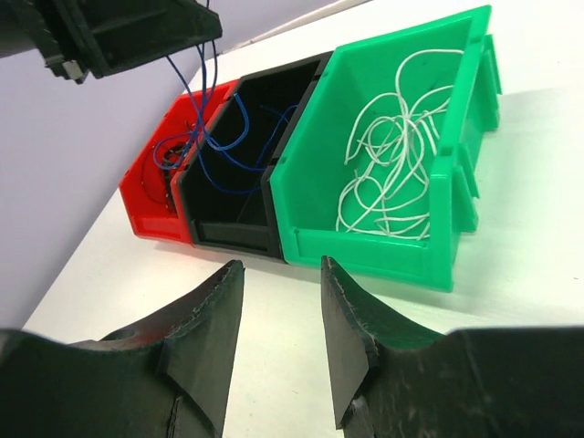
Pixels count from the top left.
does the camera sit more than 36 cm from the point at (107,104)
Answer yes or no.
Yes.

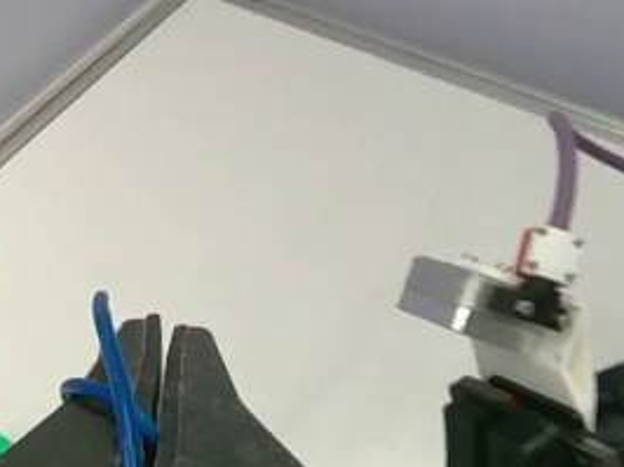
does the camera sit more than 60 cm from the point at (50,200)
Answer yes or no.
Yes.

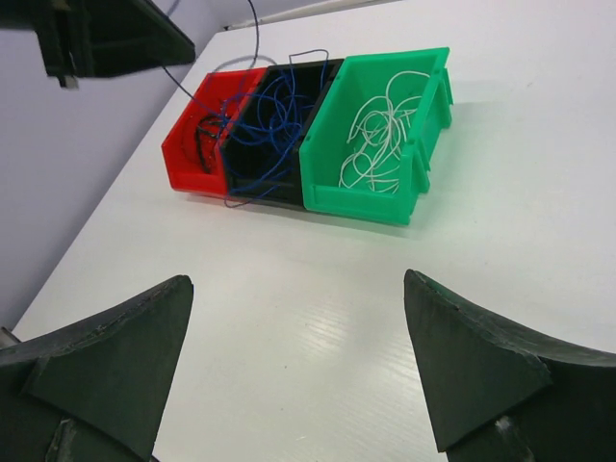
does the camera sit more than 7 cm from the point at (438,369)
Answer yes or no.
Yes.

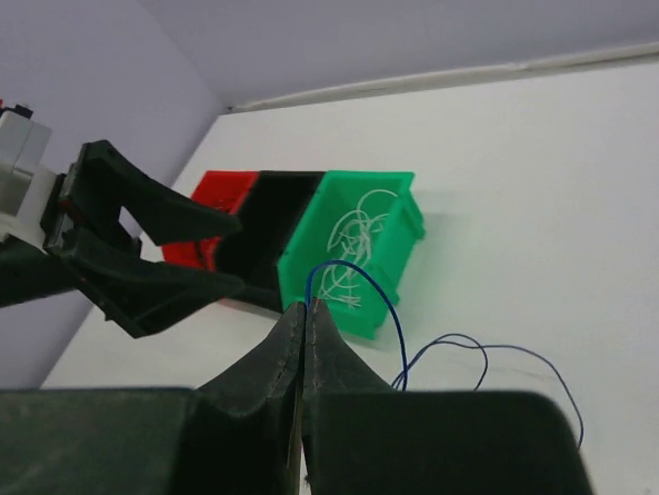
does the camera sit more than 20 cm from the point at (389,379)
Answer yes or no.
Yes.

